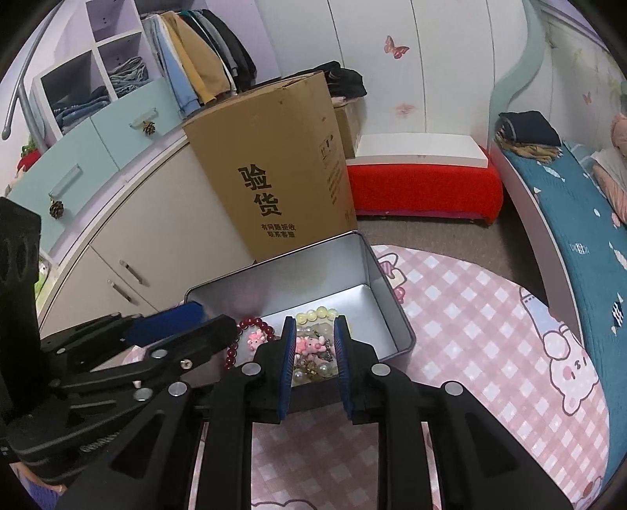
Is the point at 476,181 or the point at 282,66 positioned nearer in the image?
the point at 476,181

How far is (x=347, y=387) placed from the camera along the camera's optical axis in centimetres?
7.6

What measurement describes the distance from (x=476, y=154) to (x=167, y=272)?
1370mm

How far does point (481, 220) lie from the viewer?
1.097 metres

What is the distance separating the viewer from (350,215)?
1.107 meters

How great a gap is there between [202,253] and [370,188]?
2.625 feet

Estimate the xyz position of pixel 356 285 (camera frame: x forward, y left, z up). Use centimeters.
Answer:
(21.5, -3.7, -2.0)

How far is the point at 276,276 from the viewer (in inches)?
7.24

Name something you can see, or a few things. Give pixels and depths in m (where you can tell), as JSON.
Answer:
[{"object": "pink checked cloth", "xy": [470, 314], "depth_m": 0.170}, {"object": "open silver tin box", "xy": [388, 298]}, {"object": "blue cover", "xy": [580, 220]}, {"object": "tall cardboard box", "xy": [274, 169], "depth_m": 0.729}]

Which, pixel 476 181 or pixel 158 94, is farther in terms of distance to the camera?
pixel 476 181

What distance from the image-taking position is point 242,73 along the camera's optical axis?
88.1 centimetres

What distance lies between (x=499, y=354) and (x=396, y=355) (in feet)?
0.375

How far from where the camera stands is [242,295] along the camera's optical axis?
192 millimetres

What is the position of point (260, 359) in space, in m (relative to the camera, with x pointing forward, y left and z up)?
(0.090, 0.022, -0.039)

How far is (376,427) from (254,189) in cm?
81.9

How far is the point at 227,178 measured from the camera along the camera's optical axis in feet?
2.654

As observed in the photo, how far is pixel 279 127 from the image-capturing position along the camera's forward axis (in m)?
0.600

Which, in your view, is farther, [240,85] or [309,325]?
[240,85]
